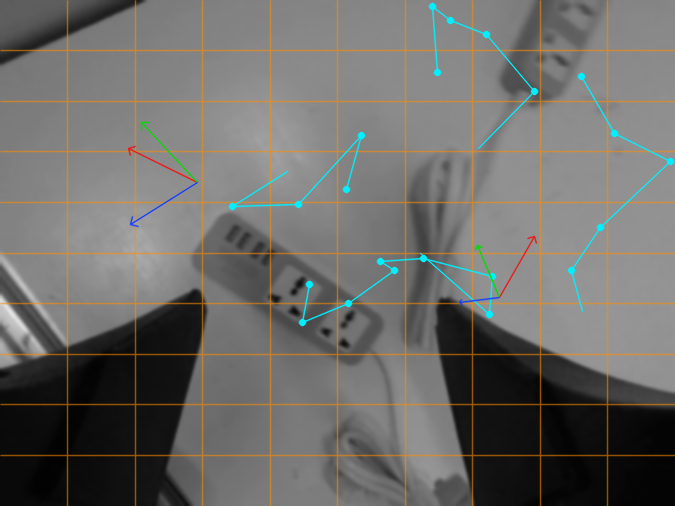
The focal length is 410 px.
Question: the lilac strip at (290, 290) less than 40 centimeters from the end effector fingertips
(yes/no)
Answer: Yes

